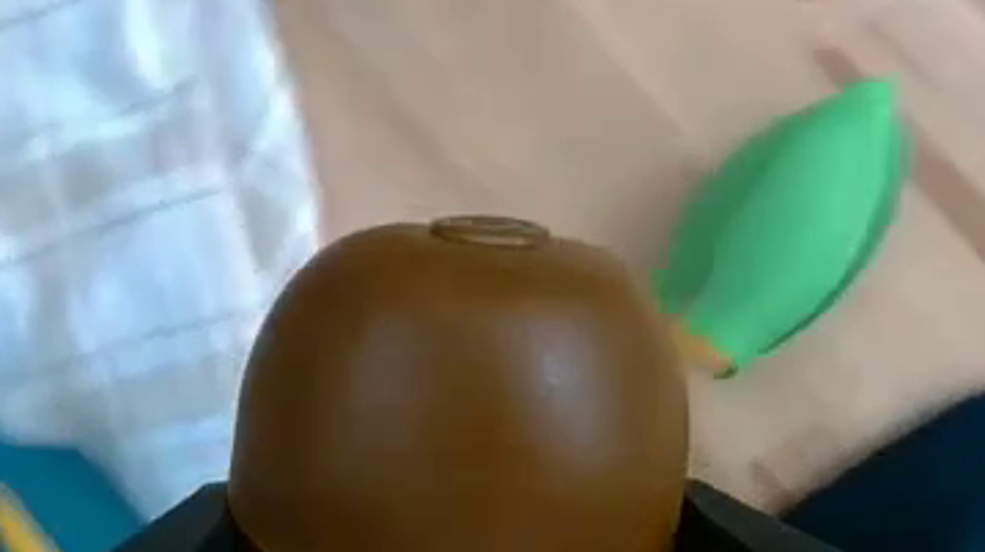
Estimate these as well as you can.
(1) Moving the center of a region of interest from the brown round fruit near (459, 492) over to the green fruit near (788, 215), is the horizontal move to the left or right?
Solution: Right
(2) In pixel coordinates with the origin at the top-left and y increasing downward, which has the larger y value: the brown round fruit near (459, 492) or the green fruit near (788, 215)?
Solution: The brown round fruit
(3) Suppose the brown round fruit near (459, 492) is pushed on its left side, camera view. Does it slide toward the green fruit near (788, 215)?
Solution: Yes
